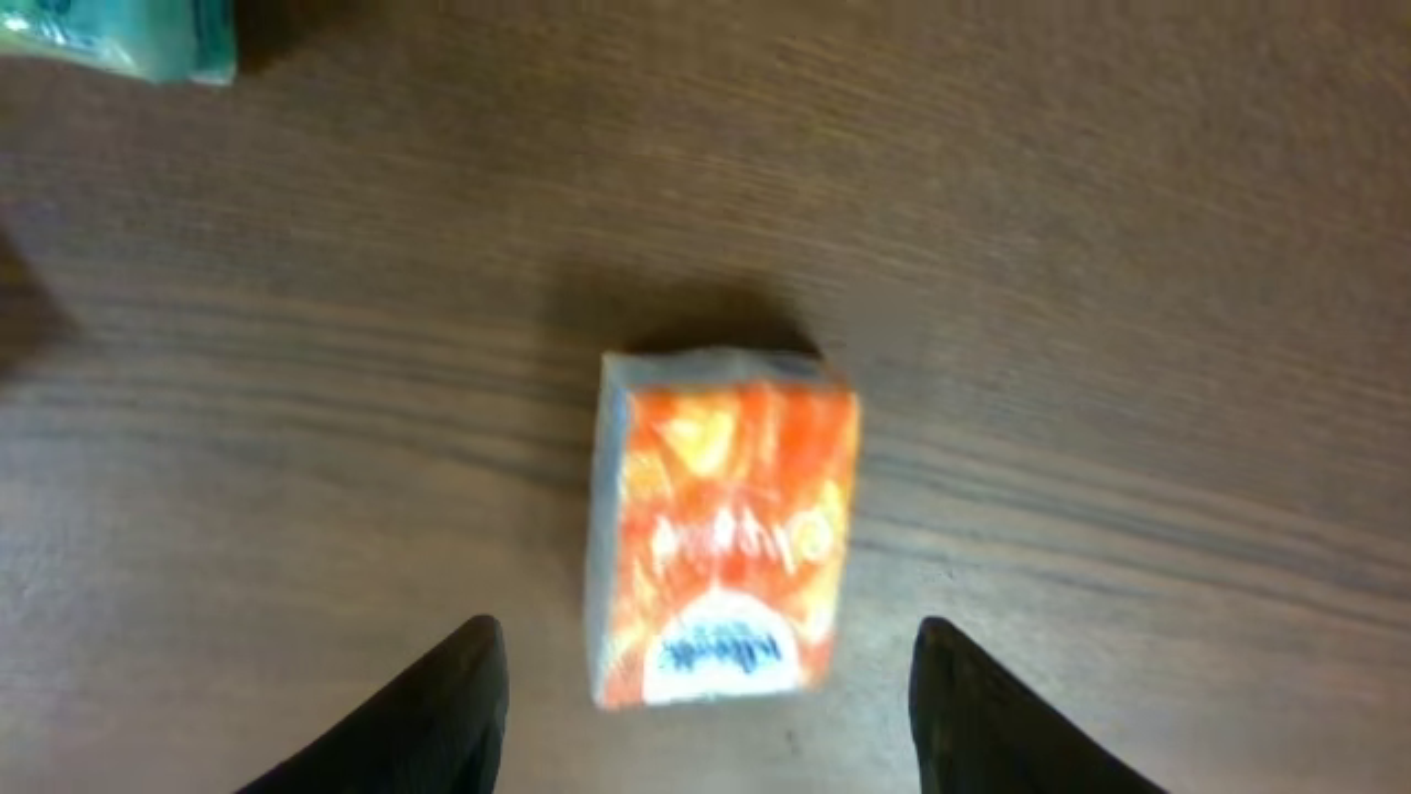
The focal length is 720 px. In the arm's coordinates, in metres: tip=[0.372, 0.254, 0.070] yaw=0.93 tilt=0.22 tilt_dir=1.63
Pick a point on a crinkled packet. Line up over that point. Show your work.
Crinkled packet: pixel (728, 422)
Spot straight below the gripper: (658, 505)
Gap right in the picture ≈ 0.014 m
Gap up in the picture ≈ 0.016 m
Picture right, in the arm's axes = (cos(yaw), sin(yaw)) = (cos(0.93), sin(0.93)) = (0.598, 0.802)
Picture up, in the arm's axes = (-sin(yaw), cos(yaw)) = (-0.802, 0.598)
Move = gap right × picture right + gap up × picture up = 0.014 × (0.598, 0.802) + 0.016 × (-0.802, 0.598) = (-0.004, 0.021) m
New position = tip + move = (0.372, 0.254) + (-0.004, 0.021) = (0.368, 0.275) m
Distance to move = √((-0.004)² + 0.021²) = 0.021 m
Lined up to begin with (within 0.02 m)? 0.021 ≥ 0.02, so no
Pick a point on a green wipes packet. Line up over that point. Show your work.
Green wipes packet: pixel (155, 40)
Spot straight below the gripper: (658, 505)
Gap right in the picture ≈ -0.074 m
Gap up in the picture ≈ 0.081 m
Picture right, in the arm's axes = (cos(yaw), sin(yaw)) = (cos(0.93), sin(0.93)) = (0.598, 0.802)
Picture up, in the arm's axes = (-sin(yaw), cos(yaw)) = (-0.802, 0.598)
Move = gap right × picture right + gap up × picture up = -0.074 × (0.598, 0.802) + 0.081 × (-0.802, 0.598) = (-0.109, -0.011) m
New position = tip + move = (0.372, 0.254) + (-0.109, -0.011) = (0.263, 0.243) m
Distance to move = √((-0.109)² + (-0.011)²) = 0.110 m
Lined up to begin with (within 0.02 m)? 0.110 ≥ 0.02, so no
